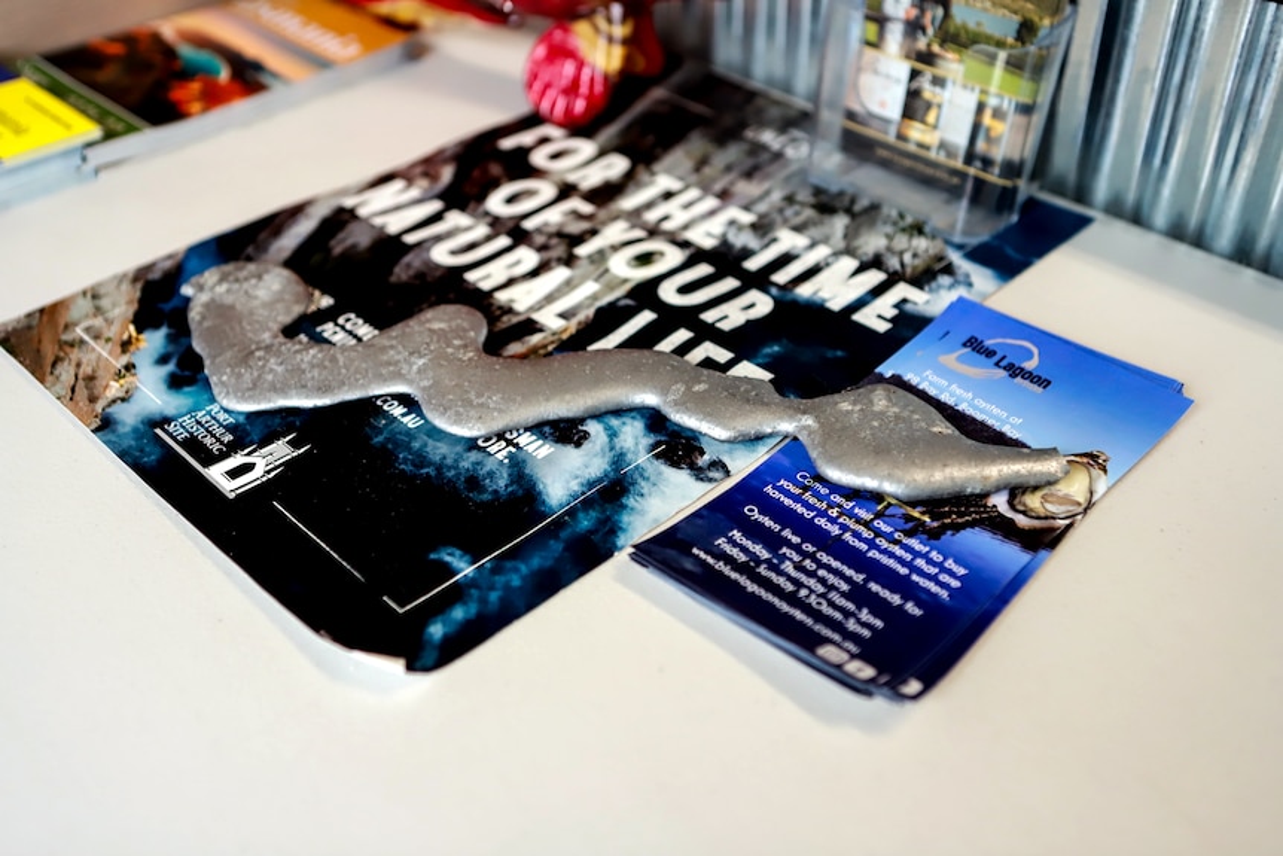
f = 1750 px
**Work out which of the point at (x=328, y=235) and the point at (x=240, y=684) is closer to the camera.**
point at (x=240, y=684)

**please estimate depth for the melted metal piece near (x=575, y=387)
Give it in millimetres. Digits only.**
565

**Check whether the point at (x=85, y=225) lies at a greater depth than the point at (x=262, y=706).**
yes

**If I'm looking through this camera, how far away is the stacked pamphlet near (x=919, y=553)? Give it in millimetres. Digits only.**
516

